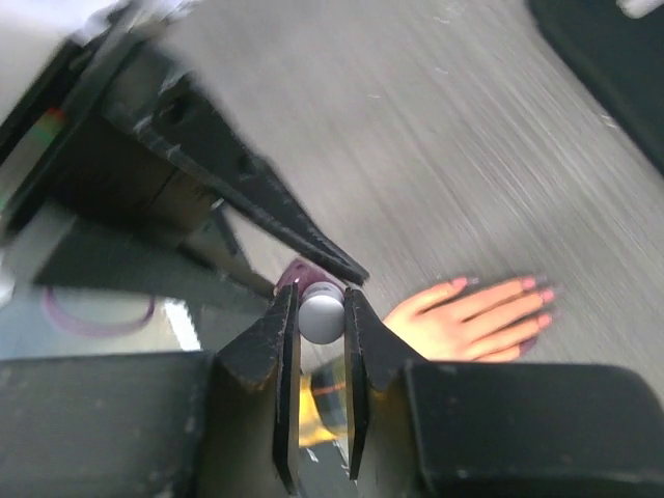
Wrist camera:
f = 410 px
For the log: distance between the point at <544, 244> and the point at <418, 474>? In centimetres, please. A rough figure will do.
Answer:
38 cm.
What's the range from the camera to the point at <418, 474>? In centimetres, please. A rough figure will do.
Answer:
3 cm.
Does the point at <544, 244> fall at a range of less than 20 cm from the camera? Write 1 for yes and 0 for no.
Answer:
0
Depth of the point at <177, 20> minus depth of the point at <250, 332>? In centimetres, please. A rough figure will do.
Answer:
45 cm.
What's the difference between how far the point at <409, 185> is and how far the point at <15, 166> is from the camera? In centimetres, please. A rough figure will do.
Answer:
31 cm.
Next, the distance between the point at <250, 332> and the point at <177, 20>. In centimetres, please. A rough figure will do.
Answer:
59 cm.
